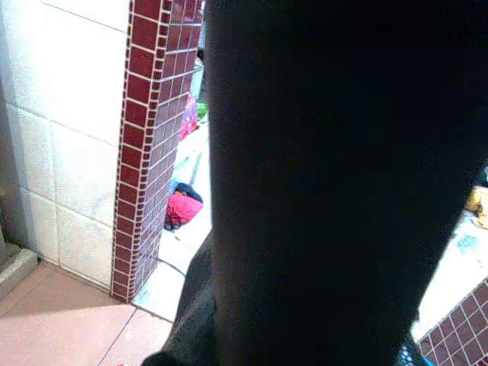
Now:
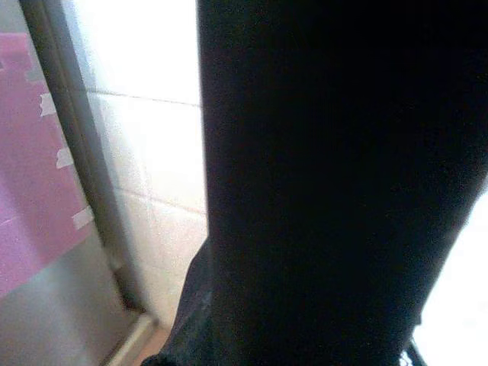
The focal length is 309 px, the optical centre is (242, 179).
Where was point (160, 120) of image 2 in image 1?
[76, 39]
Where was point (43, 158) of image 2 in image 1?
out of view
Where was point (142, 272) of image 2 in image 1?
[31, 202]
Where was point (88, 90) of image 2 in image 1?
out of view
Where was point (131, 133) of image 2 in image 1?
[40, 46]
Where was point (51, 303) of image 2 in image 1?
out of view
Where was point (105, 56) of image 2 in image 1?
out of view
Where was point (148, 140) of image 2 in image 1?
[59, 58]
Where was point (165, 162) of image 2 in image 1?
[76, 84]
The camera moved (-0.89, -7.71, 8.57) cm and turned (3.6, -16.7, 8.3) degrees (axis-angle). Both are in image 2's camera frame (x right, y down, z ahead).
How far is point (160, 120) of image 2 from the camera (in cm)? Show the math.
Same point in image 1: (76, 39)
Lens distortion: small
Without the rotation = (76, 39) rotated by (-3.6, 16.7, -8.3) degrees = (167, 91)
Shift in y = 91 - 120 = -29 px
Pixels from centre = 91 - 179 = -88 px
Depth = (focal length · move down - pixels from centre · move ahead) / shift = (309 · (-7.71) - (-88) · 8.57) / (-29) = (-2382.39 - (-754.16)) / (-29) = -1628.23 / (-29) = 56.1 cm
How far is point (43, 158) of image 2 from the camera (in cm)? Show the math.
Same point in image 1: out of view, so can't triangulate
Depth by eye ≈ 54.0 cm
